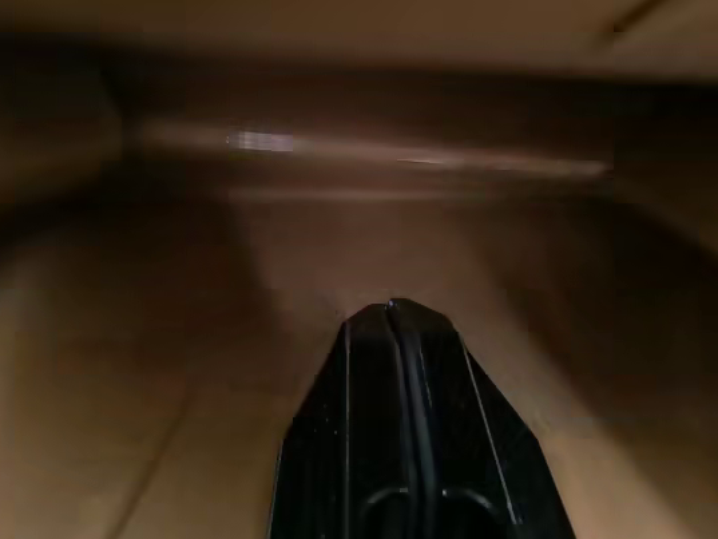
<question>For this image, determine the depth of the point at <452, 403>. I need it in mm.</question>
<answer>Approx. 68 mm</answer>
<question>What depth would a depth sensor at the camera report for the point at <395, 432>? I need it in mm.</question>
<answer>Approx. 65 mm</answer>
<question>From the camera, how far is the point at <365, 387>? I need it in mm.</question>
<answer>Approx. 71 mm</answer>
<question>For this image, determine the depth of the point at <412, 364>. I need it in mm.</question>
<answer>Approx. 75 mm</answer>
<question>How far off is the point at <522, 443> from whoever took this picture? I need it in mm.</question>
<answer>Approx. 61 mm</answer>
